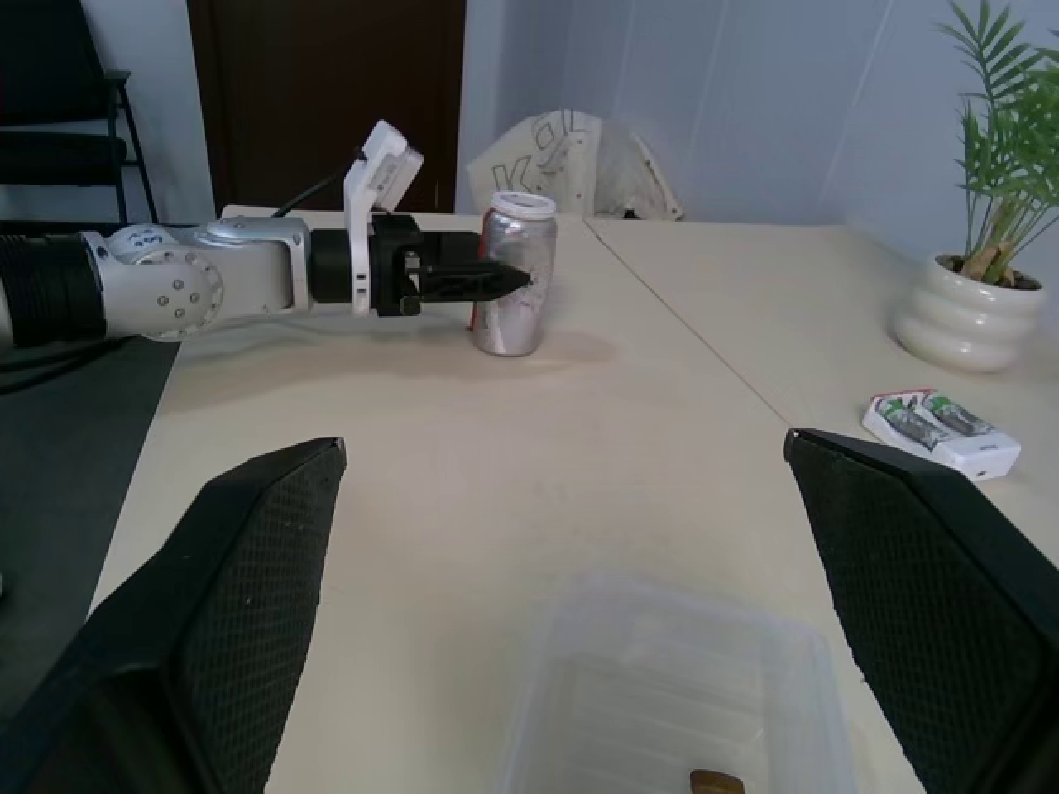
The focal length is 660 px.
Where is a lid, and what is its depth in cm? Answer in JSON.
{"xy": [520, 205], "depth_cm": 42.6}
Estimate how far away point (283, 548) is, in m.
0.08
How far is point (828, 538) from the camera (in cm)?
9.2
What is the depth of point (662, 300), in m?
0.60
